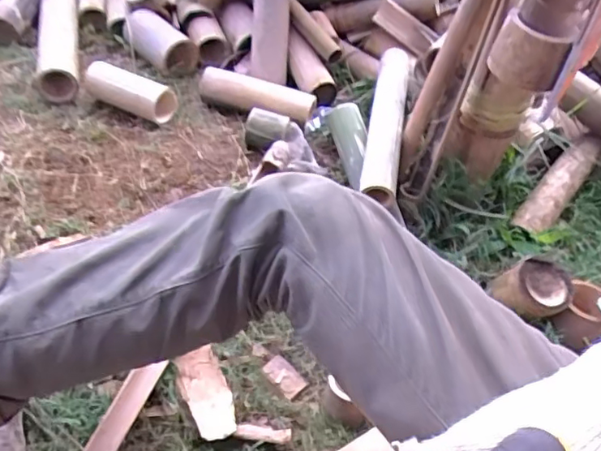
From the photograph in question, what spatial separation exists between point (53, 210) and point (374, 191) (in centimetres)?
45.5

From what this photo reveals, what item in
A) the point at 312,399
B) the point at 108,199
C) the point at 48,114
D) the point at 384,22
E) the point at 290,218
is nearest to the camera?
the point at 290,218

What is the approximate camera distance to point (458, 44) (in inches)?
30.88

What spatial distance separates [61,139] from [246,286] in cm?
57.2

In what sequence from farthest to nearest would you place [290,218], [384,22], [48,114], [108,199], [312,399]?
[384,22]
[48,114]
[108,199]
[312,399]
[290,218]

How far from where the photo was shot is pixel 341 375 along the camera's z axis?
0.450 m

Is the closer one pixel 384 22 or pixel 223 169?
pixel 223 169

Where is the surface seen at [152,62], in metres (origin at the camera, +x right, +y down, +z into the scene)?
(-0.286, -0.317, 1.117)

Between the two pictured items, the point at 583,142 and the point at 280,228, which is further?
the point at 583,142

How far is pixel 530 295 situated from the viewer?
76.7 cm

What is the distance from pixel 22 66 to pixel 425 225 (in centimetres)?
80.2

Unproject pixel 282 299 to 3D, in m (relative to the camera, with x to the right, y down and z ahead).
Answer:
(-0.016, 0.065, 0.503)

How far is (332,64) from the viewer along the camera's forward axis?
1.118 metres

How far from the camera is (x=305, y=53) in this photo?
3.628 feet

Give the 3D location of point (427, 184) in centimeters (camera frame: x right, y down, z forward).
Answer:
(19.9, -6.4, 90.7)

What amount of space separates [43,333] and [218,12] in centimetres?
90.2

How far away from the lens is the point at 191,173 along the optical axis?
0.900m

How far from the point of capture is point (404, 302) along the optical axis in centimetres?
45.0

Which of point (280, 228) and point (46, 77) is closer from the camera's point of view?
point (280, 228)

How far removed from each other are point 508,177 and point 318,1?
624mm

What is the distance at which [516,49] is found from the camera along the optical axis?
2.187 ft

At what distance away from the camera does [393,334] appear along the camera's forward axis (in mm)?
437

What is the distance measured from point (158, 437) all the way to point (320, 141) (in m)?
0.557
